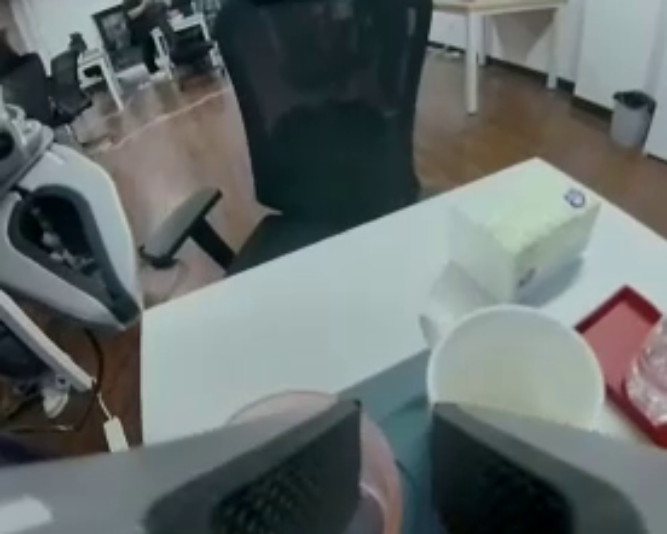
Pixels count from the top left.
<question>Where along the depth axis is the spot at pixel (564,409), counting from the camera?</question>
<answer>about 16 cm</answer>
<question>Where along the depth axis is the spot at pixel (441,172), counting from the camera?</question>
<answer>about 189 cm</answer>
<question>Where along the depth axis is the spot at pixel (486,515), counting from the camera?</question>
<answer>about 8 cm</answer>
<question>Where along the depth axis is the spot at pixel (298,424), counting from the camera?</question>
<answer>about 9 cm</answer>
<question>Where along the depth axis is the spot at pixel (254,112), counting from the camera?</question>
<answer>about 85 cm</answer>
